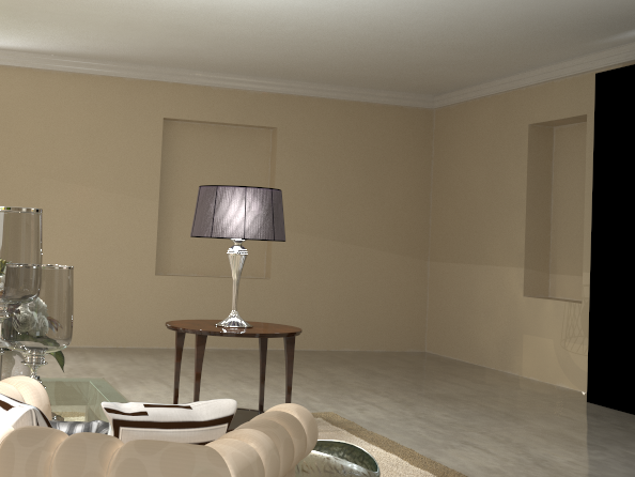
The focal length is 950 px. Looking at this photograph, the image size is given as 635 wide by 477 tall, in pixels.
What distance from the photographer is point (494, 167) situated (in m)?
7.93

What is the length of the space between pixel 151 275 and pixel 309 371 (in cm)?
173

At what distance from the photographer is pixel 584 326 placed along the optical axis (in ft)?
22.4

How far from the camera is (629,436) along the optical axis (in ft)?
17.1

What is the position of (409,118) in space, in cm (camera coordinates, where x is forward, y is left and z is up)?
(880, -85, 111)

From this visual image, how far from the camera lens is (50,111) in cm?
756

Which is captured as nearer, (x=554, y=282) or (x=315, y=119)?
(x=554, y=282)

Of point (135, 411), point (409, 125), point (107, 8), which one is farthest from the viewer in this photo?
point (409, 125)

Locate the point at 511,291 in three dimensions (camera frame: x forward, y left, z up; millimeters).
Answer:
(7649, -1517, -410)

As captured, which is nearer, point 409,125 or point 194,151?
point 194,151

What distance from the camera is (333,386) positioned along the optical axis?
20.8ft

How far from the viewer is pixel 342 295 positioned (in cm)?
856

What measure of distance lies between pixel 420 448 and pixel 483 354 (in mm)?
3546

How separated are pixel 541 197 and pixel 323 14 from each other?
2617mm

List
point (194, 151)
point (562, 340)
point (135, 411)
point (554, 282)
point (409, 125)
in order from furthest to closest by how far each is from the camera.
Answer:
point (409, 125) > point (194, 151) > point (554, 282) > point (562, 340) > point (135, 411)

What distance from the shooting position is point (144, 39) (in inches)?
267

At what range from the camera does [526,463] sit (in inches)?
172

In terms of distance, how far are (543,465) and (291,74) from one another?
453cm

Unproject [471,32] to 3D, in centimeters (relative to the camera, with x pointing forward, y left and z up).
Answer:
(626, -101, 135)

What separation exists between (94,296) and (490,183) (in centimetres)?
340

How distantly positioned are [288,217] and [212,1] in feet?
9.87

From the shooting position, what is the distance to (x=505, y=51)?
6827 millimetres

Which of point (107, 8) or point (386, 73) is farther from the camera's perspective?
point (386, 73)
